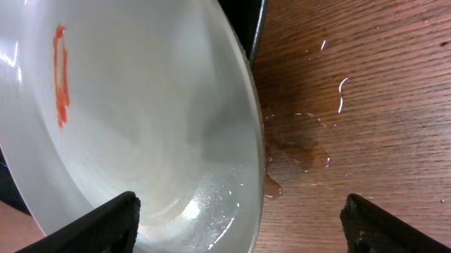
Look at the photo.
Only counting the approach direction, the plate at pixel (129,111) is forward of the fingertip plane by 4.8 cm.
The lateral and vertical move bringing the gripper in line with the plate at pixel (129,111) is 5.9 cm left and 1.8 cm up.
